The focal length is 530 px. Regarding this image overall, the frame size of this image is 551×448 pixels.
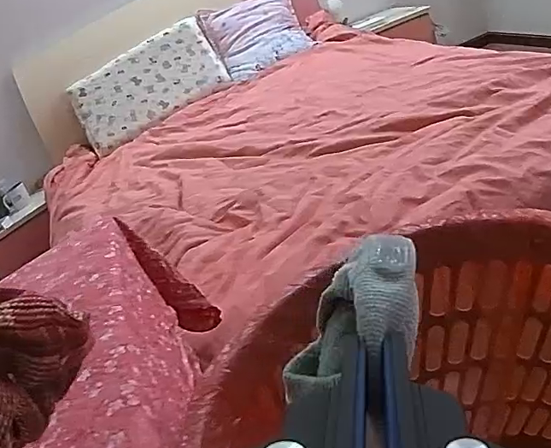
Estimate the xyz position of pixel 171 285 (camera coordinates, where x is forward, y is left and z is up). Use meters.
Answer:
(0.646, 0.131, -0.075)

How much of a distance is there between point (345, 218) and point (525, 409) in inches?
20.83

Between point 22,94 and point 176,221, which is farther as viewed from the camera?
point 22,94

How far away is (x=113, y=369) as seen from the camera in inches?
13.05

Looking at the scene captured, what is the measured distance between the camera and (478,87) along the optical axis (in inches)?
45.69

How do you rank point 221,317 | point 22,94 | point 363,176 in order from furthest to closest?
point 22,94, point 363,176, point 221,317

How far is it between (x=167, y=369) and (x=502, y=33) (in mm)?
3137

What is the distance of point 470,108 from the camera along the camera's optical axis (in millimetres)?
1089

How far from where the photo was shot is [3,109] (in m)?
2.262

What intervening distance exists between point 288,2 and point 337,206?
1803 millimetres

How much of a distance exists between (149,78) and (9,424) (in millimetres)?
2229

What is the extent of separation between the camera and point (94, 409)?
0.301 meters

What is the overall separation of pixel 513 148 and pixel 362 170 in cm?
30.7

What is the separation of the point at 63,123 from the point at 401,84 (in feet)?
5.217

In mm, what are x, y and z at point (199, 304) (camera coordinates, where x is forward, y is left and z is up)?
(667, 99, -102)

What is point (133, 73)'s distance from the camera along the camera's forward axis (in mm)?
2196

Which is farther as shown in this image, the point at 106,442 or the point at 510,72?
the point at 510,72

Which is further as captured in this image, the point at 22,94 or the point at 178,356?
the point at 22,94

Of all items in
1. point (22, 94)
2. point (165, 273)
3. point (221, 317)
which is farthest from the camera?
point (22, 94)

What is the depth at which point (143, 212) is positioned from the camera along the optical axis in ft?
4.299

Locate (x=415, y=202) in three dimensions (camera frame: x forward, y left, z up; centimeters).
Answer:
(83.0, -22.6, 3.6)

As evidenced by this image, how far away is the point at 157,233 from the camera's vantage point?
1.141 metres

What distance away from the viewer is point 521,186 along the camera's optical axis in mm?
757
